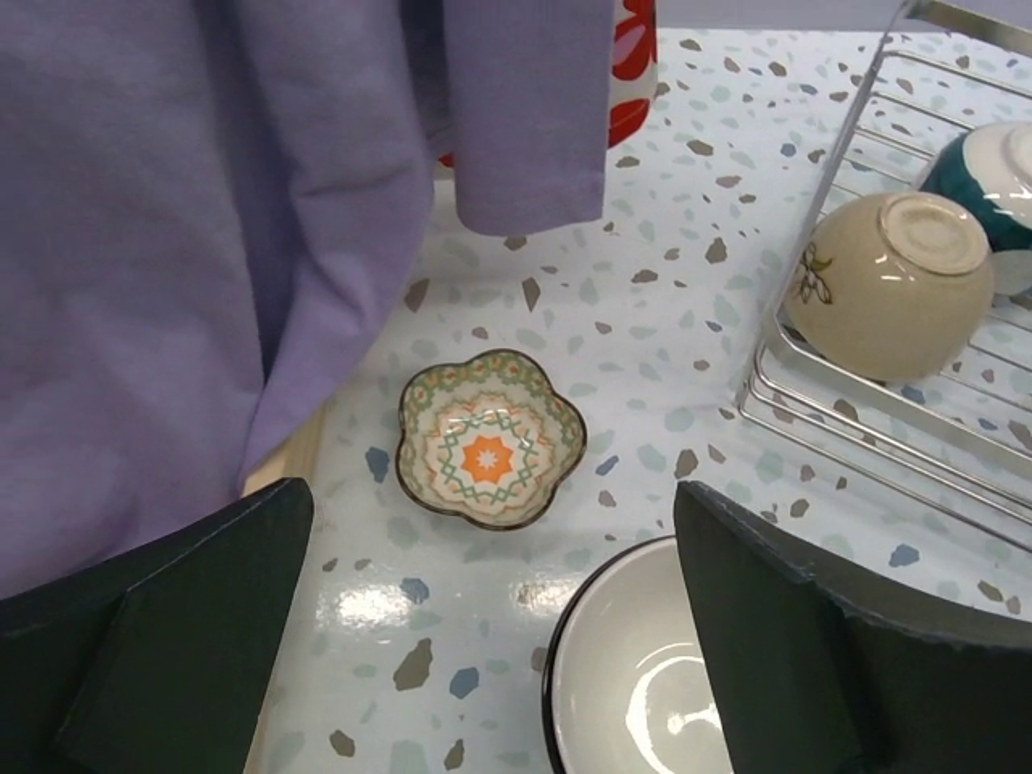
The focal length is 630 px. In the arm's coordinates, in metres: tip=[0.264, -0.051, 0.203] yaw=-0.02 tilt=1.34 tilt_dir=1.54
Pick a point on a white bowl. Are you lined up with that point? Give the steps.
White bowl: at (629, 708)
Where the gripper would land if lowered straight down: (491, 623)
Gap right in the image ~ 0.056 m
Gap up in the image ~ -0.041 m
Image right, in the arm's axes = (cos(yaw), sin(yaw)) = (cos(-0.02), sin(-0.02)) = (1.000, -0.020)
Image up, in the arm's axes = (-sin(yaw), cos(yaw)) = (0.020, 1.000)
Move = gap right * image right + gap up * image up = 0.056 * (1.000, -0.020) + (-0.041) * (0.020, 1.000) = (0.055, -0.042) m
Goal = tip + move = (0.264, -0.051) + (0.055, -0.042) = (0.319, -0.093) m
Distance to move = sqrt(0.055**2 + (-0.042)**2) = 0.069 m
Lined up (within 0.02 m)? 0.069 >= 0.02, so no
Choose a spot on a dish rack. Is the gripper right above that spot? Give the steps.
Dish rack: at (944, 439)
Where the gripper would land if lowered straight down: (491, 623)
Gap right in the image ~ 0.275 m
Gap up in the image ~ 0.108 m
Image right, in the arm's axes = (cos(yaw), sin(yaw)) = (cos(-0.02), sin(-0.02)) = (1.000, -0.020)
Image up, in the arm's axes = (-sin(yaw), cos(yaw)) = (0.020, 1.000)
Move = gap right * image right + gap up * image up = 0.275 * (1.000, -0.020) + 0.108 * (0.020, 1.000) = (0.277, 0.102) m
Goal = tip + move = (0.264, -0.051) + (0.277, 0.102) = (0.541, 0.051) m
Distance to move = sqrt(0.277**2 + 0.102**2) = 0.295 m
Lined up (within 0.02 m)? 0.295 >= 0.02, so no
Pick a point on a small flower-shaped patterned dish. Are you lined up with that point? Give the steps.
Small flower-shaped patterned dish: at (489, 447)
Where the gripper would land if lowered straight down: (491, 623)
Gap right in the image ~ -0.003 m
Gap up in the image ~ 0.094 m
Image right, in the arm's axes = (cos(yaw), sin(yaw)) = (cos(-0.02), sin(-0.02)) = (1.000, -0.020)
Image up, in the arm's axes = (-sin(yaw), cos(yaw)) = (0.020, 1.000)
Move = gap right * image right + gap up * image up = -0.003 * (1.000, -0.020) + 0.094 * (0.020, 1.000) = (-0.001, 0.094) m
Goal = tip + move = (0.264, -0.051) + (-0.001, 0.094) = (0.263, 0.043) m
Distance to move = sqrt((-0.001)**2 + 0.094**2) = 0.094 m
Lined up (within 0.02 m)? 0.094 >= 0.02, so no
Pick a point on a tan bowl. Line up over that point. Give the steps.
Tan bowl: at (890, 294)
Where the gripper would land if lowered straight down: (491, 623)
Gap right in the image ~ 0.209 m
Gap up in the image ~ 0.155 m
Image right, in the arm's axes = (cos(yaw), sin(yaw)) = (cos(-0.02), sin(-0.02)) = (1.000, -0.020)
Image up, in the arm's axes = (-sin(yaw), cos(yaw)) = (0.020, 1.000)
Move = gap right * image right + gap up * image up = 0.209 * (1.000, -0.020) + 0.155 * (0.020, 1.000) = (0.212, 0.151) m
Goal = tip + move = (0.264, -0.051) + (0.212, 0.151) = (0.476, 0.100) m
Distance to move = sqrt(0.212**2 + 0.151**2) = 0.260 m
Lined up to begin with (within 0.02 m)? 0.260 >= 0.02, so no
